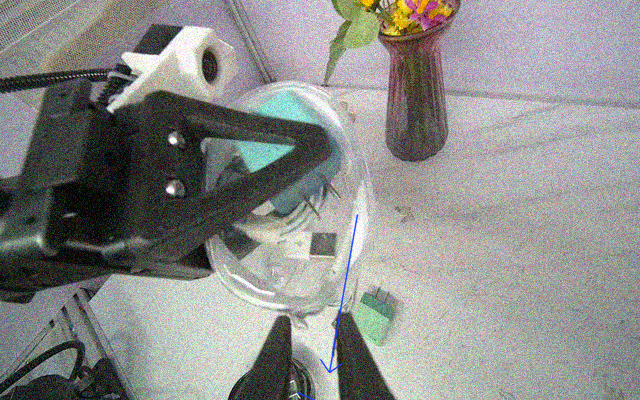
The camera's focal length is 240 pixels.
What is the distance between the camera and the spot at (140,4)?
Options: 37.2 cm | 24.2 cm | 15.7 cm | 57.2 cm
37.2 cm
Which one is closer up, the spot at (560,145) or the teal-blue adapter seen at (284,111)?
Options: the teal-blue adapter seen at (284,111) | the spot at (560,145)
the teal-blue adapter seen at (284,111)
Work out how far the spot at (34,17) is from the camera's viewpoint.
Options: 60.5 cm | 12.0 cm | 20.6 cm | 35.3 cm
35.3 cm
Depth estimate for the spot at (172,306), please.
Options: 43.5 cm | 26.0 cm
43.5 cm
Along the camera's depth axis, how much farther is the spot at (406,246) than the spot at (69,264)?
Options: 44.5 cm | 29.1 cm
29.1 cm
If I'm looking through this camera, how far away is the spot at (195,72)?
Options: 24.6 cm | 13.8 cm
13.8 cm
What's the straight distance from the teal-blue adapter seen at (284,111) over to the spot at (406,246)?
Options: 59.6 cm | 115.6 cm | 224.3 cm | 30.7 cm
30.7 cm
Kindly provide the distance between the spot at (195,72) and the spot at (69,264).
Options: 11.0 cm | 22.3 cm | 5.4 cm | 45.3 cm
11.0 cm
